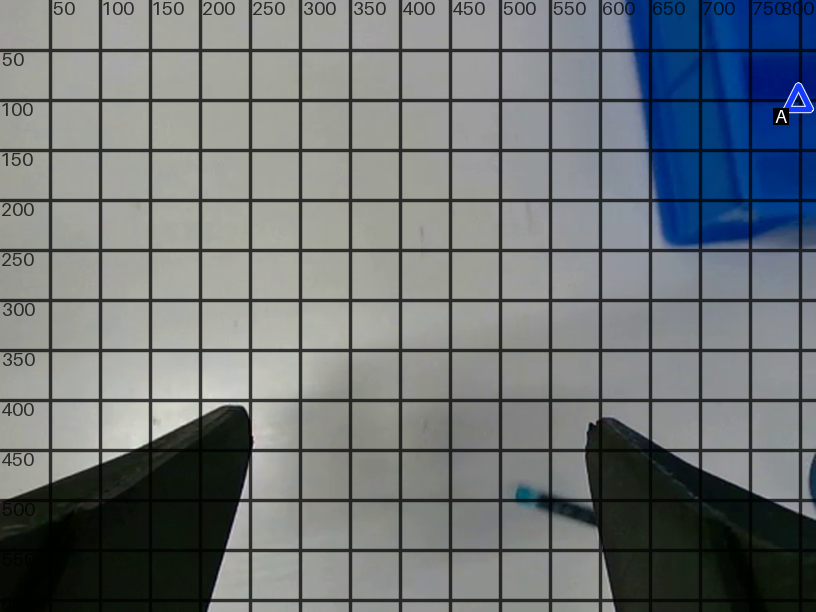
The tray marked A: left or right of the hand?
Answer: right
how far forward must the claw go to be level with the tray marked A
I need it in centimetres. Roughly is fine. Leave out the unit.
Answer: 29
